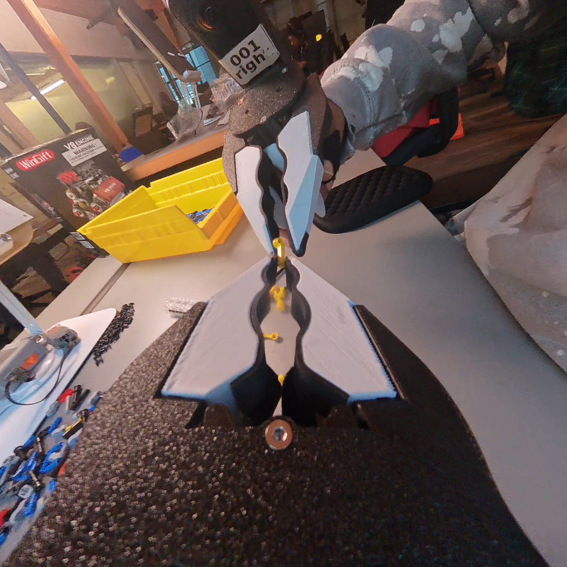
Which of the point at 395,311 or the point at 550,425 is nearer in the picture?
the point at 550,425

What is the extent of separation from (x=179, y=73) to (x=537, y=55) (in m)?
1.517

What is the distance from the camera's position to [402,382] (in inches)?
2.65

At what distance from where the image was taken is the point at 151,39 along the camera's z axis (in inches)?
32.04

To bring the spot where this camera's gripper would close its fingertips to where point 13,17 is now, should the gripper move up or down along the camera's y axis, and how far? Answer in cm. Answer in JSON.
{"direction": "up", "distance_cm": 356.9}

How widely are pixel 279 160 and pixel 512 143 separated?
2190mm

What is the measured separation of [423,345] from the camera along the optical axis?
0.646 ft

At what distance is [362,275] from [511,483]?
19.2cm

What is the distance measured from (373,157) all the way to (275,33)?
15.76 inches

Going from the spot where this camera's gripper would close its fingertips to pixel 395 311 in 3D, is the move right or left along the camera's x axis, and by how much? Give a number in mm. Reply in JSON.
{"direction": "right", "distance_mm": 108}

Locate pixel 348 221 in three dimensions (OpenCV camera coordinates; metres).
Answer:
(0.094, -0.090, 0.342)

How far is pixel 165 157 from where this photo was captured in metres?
0.640

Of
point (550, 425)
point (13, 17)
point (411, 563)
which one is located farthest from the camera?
point (13, 17)

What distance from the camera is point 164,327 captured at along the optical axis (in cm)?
33.2

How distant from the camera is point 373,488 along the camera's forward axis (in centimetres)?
4.4

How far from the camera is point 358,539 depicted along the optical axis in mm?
39

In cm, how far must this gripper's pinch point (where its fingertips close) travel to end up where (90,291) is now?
54.5

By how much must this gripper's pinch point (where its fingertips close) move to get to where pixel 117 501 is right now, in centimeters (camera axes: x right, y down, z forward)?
(-3.0, 5.3, -11.0)

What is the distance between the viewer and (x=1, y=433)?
282mm

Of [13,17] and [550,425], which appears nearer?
[550,425]

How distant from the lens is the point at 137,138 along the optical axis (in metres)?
0.865

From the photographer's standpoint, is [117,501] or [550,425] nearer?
[117,501]

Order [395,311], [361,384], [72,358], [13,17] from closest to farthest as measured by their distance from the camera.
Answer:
[361,384] → [395,311] → [72,358] → [13,17]

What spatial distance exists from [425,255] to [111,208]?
2.098 ft

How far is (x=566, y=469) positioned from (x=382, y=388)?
0.153 metres

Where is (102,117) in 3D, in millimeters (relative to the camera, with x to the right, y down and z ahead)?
(-2588, -2373, 3398)

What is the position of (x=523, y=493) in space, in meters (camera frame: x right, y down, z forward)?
(0.126, 0.110, 0.125)
